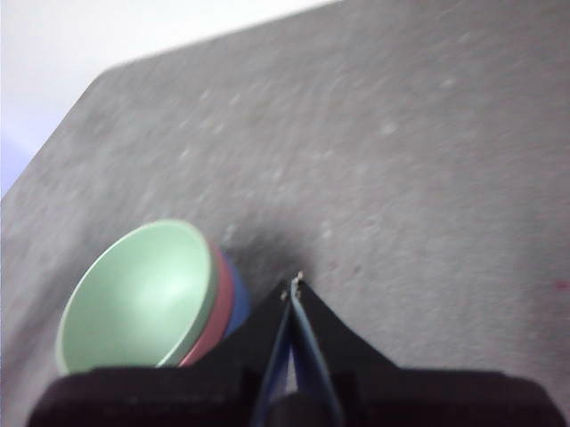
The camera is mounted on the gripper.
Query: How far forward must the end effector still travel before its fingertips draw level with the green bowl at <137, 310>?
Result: ~21.2 centimetres
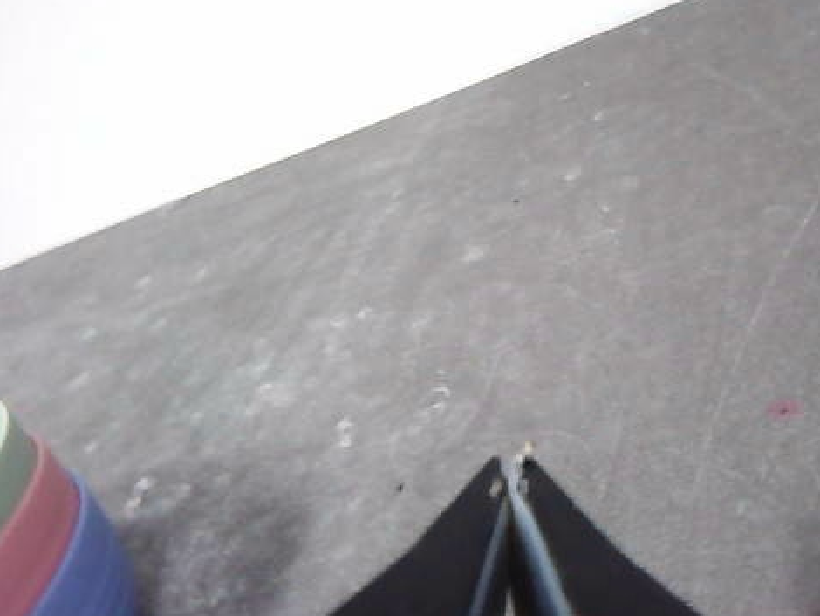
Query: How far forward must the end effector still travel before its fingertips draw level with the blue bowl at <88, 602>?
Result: ~9.6 centimetres
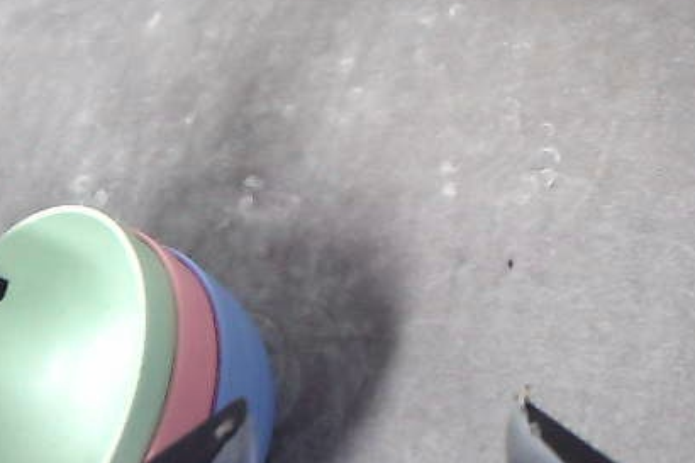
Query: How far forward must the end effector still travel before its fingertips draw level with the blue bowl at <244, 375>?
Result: ~15.3 centimetres
